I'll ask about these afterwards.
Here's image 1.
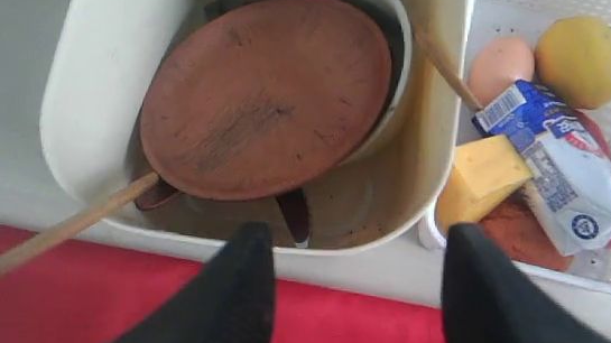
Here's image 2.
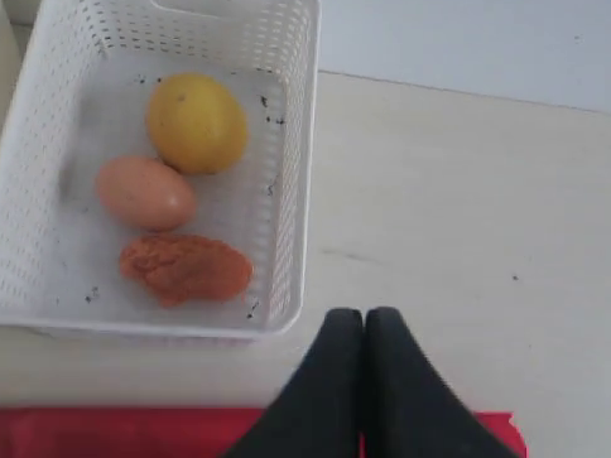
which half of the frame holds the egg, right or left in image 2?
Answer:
Left
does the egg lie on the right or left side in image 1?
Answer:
Right
